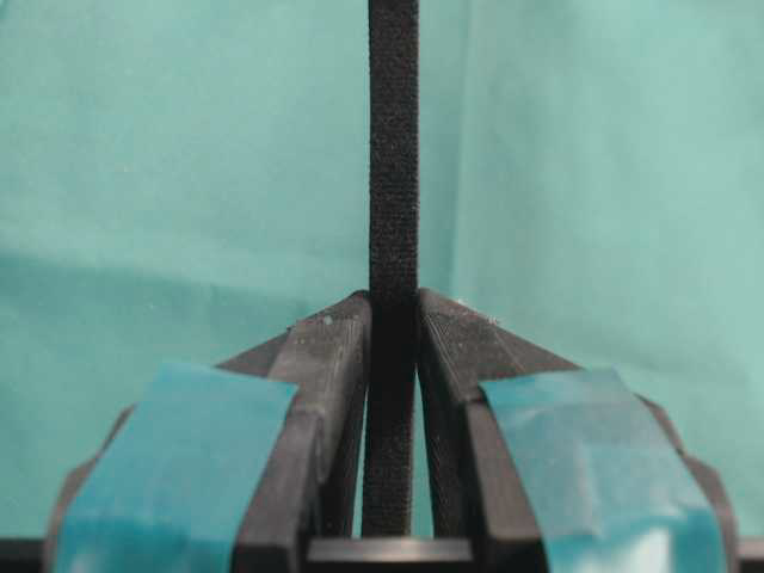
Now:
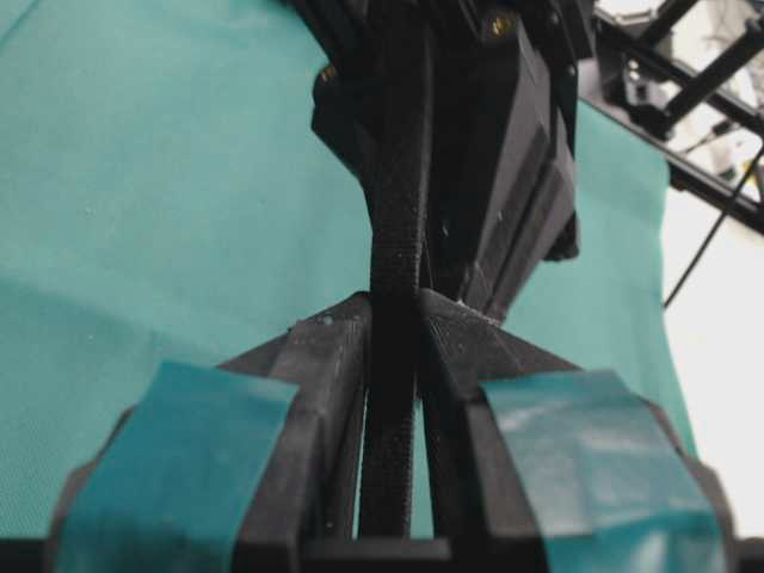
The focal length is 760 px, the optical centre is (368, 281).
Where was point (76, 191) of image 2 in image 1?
[106, 146]
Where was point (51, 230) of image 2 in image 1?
[89, 196]
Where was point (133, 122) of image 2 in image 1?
[150, 51]
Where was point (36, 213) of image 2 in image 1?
[69, 181]
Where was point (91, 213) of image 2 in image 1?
[125, 166]
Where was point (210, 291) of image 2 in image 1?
[265, 223]
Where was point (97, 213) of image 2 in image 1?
[131, 165]
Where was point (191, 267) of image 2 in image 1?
[240, 201]
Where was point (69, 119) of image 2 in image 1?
[83, 67]
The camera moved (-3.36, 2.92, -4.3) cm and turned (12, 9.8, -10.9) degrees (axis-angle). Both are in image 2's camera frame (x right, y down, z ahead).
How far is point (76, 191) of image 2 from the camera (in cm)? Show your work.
Same point in image 1: (106, 146)
Lens distortion: small
Without the rotation = (106, 146) rotated by (-12, -9.8, 10.9) degrees = (-24, 240)
Parallax in x = -24 - 76 = -100 px
Pixels from centre = -24 - 368 = -392 px
Depth = (focal length × move right - pixels from centre × move ahead) / parallax = (760 × (-3.36) - (-392) × (-4.3)) / (-100) = (-2553.6 - 1685.6) / (-100) = -4239.2 / (-100) = 42.4 cm
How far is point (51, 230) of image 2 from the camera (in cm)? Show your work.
Same point in image 1: (89, 196)
Lens distortion: small
Without the rotation = (89, 196) rotated by (-12, -9.8, 10.9) degrees = (-58, 287)
Parallax in x = -58 - 51 = -109 px
Pixels from centre = -58 - 368 = -426 px
Depth = (focal length × move right - pixels from centre × move ahead) / parallax = (760 × (-3.36) - (-426) × (-4.3)) / (-109) = (-2553.6 - 1831.8) / (-109) = -4385.4 / (-109) = 40.2 cm
